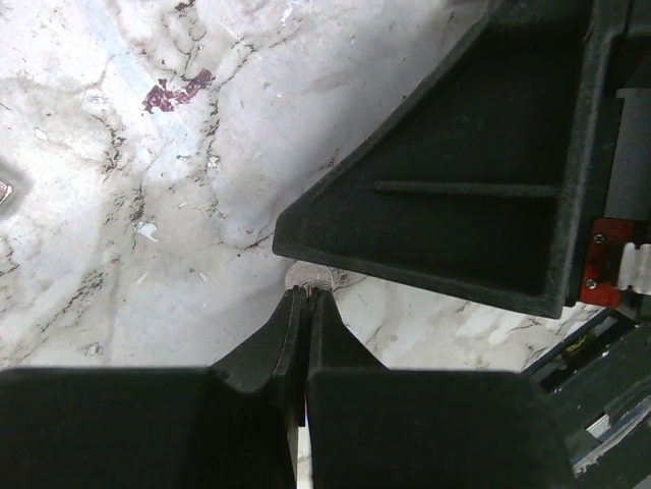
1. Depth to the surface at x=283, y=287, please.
6.6 inches
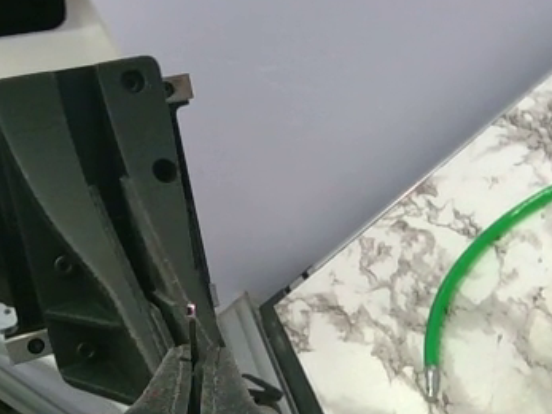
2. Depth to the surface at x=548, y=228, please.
22.8 inches
